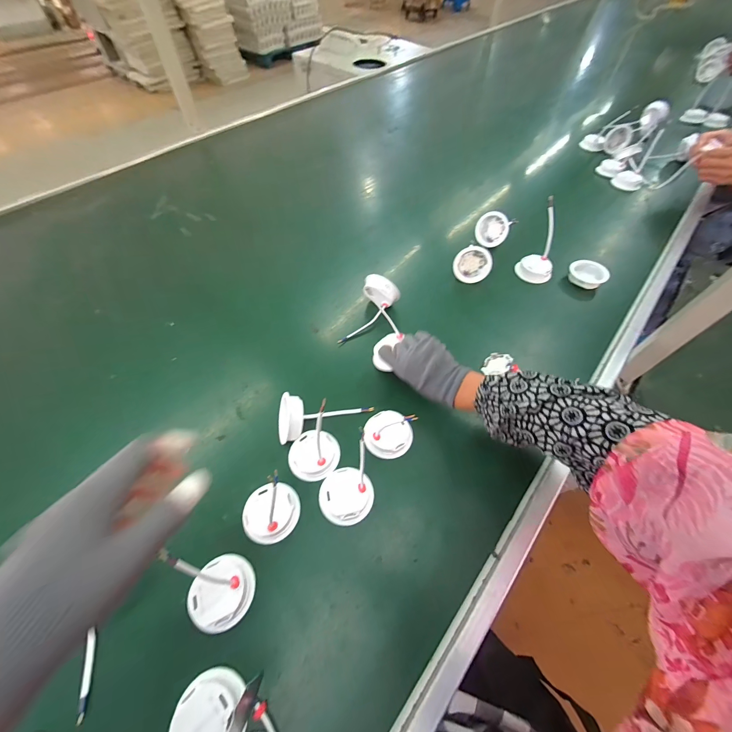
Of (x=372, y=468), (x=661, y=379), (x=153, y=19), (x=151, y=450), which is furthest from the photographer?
(x=153, y=19)

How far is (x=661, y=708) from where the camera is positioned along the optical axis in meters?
0.242

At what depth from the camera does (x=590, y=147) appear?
40.97 inches

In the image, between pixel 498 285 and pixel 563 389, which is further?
pixel 498 285

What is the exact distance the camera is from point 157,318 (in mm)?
645

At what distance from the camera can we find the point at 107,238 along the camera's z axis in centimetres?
75.6

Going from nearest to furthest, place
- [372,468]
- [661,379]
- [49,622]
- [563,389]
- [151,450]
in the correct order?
[49,622] → [151,450] → [563,389] → [372,468] → [661,379]

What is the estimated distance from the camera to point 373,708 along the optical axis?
0.332 meters

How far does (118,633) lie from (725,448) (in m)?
0.627

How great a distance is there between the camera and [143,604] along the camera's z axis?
1.257 ft

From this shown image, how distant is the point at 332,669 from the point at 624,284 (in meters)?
0.862

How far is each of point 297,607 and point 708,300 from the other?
68.3 centimetres

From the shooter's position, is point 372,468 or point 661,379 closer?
point 372,468

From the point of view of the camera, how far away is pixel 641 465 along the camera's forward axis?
271 mm

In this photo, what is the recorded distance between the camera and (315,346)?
0.683 m

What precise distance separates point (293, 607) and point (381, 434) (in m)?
0.233

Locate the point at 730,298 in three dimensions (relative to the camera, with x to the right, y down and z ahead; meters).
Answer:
(0.478, -0.089, 0.413)

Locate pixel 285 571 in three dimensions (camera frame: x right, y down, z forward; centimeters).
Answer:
(-10.0, 25.6, 39.2)

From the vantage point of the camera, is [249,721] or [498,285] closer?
[249,721]

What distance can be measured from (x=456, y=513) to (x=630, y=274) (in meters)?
0.687

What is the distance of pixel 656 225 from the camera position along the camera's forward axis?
818mm

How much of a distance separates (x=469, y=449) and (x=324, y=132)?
1659 millimetres

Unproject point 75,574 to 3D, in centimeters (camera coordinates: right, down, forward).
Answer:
(-15.7, 11.3, 17.1)
